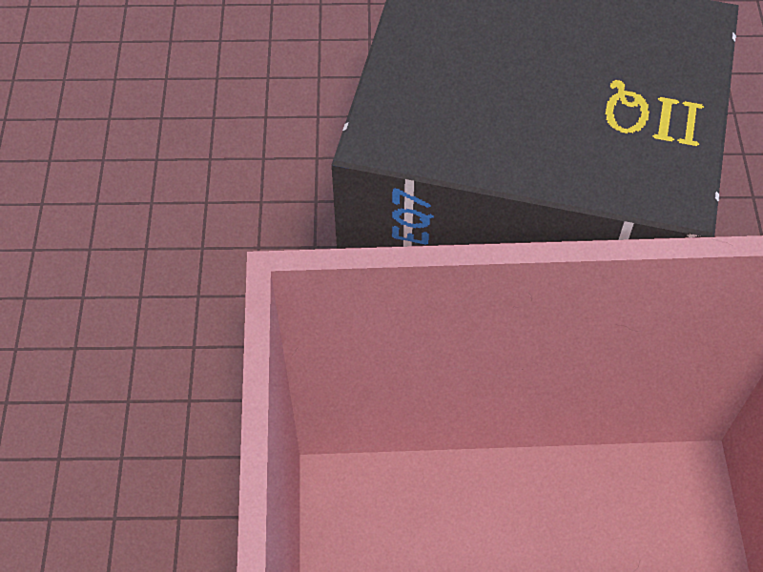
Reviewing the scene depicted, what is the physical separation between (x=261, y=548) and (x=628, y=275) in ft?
0.285

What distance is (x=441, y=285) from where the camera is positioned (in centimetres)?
21.7

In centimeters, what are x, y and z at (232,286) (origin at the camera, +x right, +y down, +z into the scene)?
(-4.1, 0.0, 31.4)

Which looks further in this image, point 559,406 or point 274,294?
point 559,406

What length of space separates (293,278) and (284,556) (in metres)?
0.056

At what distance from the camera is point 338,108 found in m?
0.347

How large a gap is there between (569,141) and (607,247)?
0.033 meters

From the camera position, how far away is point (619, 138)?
237mm

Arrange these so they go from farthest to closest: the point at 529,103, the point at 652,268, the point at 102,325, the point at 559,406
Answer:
1. the point at 102,325
2. the point at 559,406
3. the point at 529,103
4. the point at 652,268

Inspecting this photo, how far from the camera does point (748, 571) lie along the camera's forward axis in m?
0.269

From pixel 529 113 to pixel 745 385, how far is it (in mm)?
81

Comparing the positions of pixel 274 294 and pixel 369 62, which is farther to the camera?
pixel 369 62

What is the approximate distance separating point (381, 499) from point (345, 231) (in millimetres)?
70

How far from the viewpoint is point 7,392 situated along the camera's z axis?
29.7 centimetres

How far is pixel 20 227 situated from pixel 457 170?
151 mm

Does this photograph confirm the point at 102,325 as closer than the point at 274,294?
No

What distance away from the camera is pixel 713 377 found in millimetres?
255

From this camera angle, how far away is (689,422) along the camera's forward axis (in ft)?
0.906

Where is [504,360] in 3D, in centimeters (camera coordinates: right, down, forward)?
(2.7, 1.6, 24.5)

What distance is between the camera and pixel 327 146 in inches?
13.37

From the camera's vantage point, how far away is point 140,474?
28.5 cm

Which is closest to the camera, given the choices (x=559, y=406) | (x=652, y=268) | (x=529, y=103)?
(x=652, y=268)

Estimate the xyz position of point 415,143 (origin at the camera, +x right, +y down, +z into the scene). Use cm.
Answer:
(0.7, -3.0, 23.6)
